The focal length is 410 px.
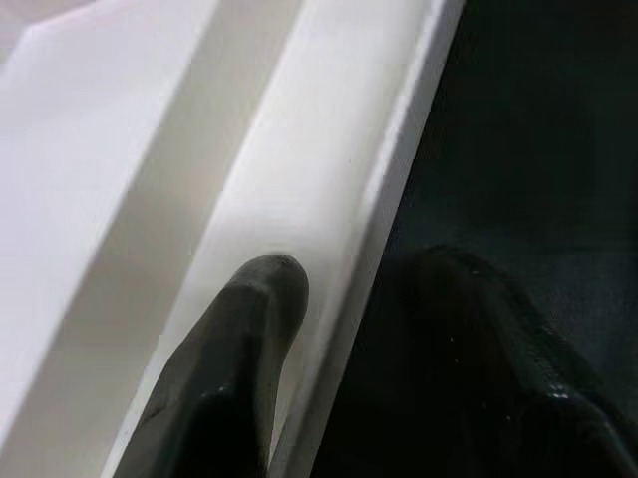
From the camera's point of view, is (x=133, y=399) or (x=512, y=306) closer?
(x=512, y=306)

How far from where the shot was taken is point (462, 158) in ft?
0.353

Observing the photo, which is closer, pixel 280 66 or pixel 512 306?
pixel 512 306

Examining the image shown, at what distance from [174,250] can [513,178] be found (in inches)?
3.98

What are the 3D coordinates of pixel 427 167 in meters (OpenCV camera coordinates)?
(0.028, -0.019, 0.110)

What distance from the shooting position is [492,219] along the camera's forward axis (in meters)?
0.101

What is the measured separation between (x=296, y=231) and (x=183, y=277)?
40 millimetres

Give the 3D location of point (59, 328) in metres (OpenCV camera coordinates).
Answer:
(-0.071, 0.024, 0.109)

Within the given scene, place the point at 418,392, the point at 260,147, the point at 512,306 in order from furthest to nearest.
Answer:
the point at 260,147 → the point at 418,392 → the point at 512,306

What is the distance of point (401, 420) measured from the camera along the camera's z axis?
0.089 metres

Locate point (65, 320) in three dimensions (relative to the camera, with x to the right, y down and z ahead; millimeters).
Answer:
(-70, 22, 110)

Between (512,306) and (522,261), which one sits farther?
(522,261)

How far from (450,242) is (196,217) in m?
0.081

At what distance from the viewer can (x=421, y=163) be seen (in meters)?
0.112

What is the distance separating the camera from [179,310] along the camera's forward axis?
0.415ft

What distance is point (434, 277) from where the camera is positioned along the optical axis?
0.279ft

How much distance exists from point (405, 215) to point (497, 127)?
3.4 cm

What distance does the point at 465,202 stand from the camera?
4.10 inches

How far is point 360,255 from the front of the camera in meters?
0.091

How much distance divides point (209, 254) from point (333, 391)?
0.208ft

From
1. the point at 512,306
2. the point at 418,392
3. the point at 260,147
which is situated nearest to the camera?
the point at 512,306

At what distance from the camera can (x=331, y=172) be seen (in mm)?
126

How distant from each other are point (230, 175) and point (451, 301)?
9.1cm
